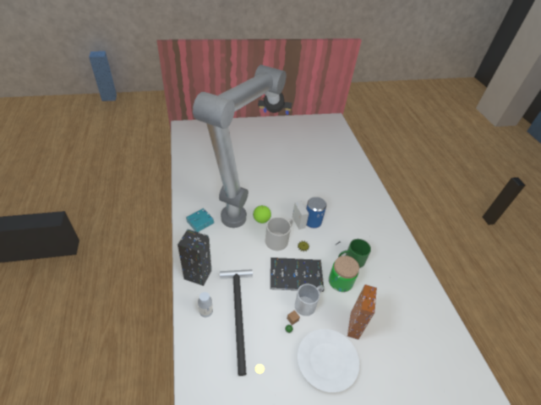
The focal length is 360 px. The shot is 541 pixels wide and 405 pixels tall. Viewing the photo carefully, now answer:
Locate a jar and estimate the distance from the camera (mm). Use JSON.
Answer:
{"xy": [343, 273], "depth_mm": 1166}

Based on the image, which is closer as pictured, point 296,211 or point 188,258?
point 188,258

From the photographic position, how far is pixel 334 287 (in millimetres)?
1224

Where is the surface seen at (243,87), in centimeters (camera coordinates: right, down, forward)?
(-7.8, -33.0, 103.5)

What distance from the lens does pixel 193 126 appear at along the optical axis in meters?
1.82

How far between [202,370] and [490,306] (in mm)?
1908

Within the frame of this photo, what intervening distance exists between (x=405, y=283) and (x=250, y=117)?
1.14m

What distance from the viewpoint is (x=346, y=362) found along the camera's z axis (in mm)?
1065

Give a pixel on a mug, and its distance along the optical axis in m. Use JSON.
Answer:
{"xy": [307, 296], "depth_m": 1.203}

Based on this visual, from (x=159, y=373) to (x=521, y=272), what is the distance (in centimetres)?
229.2

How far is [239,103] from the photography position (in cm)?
100.7

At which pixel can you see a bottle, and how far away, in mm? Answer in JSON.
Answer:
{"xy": [205, 305], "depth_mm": 1085}

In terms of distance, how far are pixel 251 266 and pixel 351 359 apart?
1.448 feet

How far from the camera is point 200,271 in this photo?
3.757ft

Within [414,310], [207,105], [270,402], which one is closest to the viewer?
[207,105]

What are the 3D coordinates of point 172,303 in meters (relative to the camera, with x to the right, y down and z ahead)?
(-0.555, 0.569, 2.041)

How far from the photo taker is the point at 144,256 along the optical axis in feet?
7.36

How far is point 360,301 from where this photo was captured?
104.6 centimetres

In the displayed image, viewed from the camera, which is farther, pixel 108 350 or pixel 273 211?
pixel 108 350

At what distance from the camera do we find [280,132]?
6.068ft
